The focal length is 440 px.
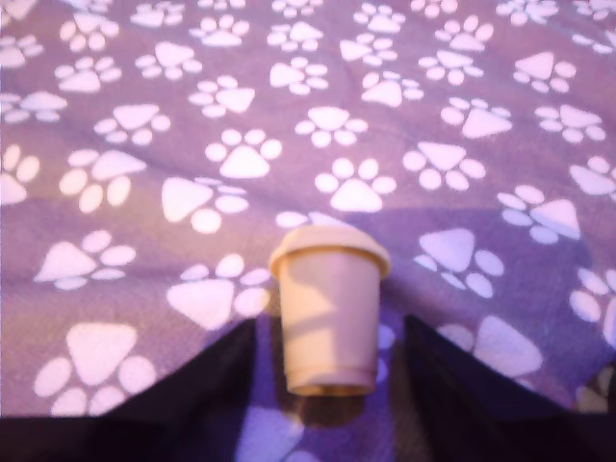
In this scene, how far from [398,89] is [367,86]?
16 mm

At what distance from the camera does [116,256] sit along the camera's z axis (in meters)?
0.157

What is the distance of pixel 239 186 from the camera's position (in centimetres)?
18.0

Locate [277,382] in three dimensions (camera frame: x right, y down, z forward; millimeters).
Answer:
(-9, 44, 129)

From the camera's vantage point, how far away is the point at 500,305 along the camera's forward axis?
14.8 cm

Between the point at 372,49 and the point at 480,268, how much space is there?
0.495 ft

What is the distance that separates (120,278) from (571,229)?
16.6cm

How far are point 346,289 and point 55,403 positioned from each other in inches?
3.48

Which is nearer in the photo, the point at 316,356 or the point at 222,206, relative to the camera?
the point at 316,356

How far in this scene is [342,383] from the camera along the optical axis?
11.0 centimetres

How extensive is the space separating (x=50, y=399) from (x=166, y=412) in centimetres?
6.5

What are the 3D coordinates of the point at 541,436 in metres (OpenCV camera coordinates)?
(0.034, 0.030, 0.063)

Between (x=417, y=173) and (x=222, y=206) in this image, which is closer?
(x=222, y=206)

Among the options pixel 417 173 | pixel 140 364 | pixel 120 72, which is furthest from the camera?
pixel 120 72

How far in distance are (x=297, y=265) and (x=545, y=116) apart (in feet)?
0.535

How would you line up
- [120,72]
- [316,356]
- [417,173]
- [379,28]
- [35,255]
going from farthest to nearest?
[379,28], [120,72], [417,173], [35,255], [316,356]

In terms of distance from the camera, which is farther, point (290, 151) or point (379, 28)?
point (379, 28)

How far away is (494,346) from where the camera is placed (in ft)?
0.442

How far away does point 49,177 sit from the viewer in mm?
180

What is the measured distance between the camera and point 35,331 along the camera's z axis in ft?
0.449

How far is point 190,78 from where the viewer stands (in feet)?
0.750

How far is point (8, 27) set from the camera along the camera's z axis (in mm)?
259

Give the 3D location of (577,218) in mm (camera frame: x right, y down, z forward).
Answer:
(107, -5, 174)
